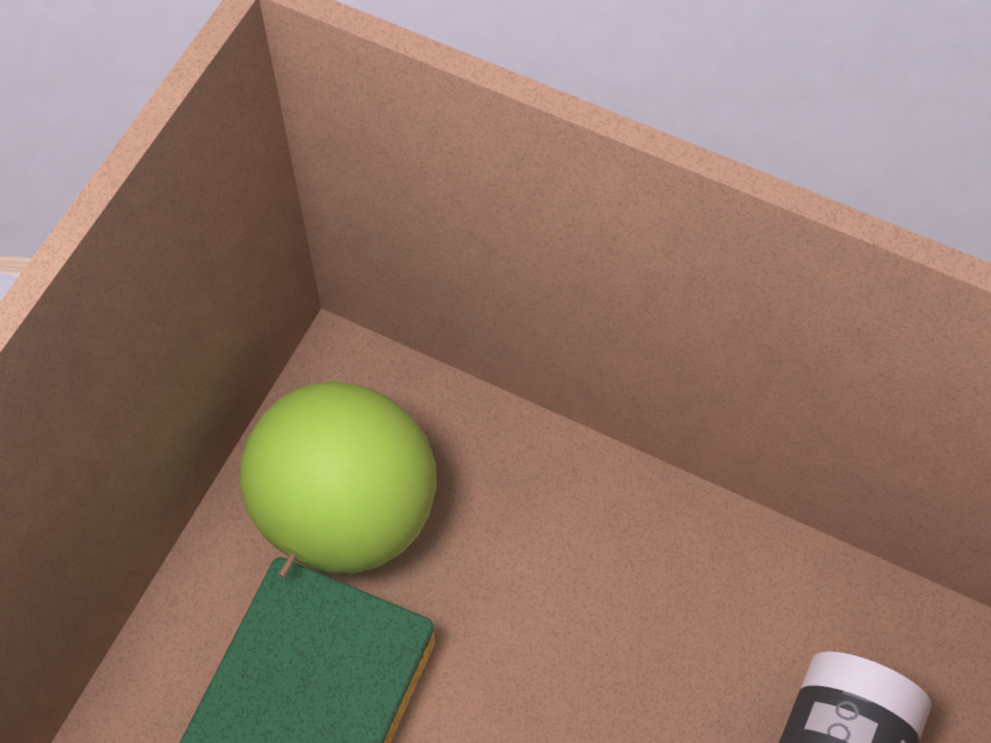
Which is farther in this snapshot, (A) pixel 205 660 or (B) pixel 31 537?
(A) pixel 205 660

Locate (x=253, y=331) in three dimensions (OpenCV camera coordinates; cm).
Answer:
(-10.2, -1.7, 60.3)

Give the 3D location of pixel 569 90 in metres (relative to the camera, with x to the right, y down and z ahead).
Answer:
(0.056, -0.211, 1.076)

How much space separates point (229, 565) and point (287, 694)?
0.074 m

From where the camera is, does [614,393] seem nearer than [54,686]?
No

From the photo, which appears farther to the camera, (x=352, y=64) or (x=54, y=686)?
(x=54, y=686)

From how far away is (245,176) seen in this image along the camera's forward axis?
1.737 ft

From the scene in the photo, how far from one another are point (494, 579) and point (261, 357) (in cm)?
14.0

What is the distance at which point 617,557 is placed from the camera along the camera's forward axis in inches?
24.44

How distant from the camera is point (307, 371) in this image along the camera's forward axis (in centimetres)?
65.8

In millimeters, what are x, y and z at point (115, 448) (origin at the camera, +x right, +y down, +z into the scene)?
(-138, 28, 522)

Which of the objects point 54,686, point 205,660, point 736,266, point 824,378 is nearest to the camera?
point 736,266

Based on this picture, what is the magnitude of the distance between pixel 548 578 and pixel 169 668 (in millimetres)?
163

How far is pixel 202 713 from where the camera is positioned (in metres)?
0.563

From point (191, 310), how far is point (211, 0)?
54.0cm

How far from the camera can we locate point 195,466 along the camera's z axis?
606 mm

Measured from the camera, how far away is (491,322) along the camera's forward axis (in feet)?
1.981

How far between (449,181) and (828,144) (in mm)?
663

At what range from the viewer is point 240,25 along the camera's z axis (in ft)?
1.559

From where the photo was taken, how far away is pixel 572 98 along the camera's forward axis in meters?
0.461

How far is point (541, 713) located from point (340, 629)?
0.296 feet

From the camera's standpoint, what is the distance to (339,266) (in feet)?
2.054

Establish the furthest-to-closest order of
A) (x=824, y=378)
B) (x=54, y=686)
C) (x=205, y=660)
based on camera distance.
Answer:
(x=205, y=660) > (x=54, y=686) > (x=824, y=378)
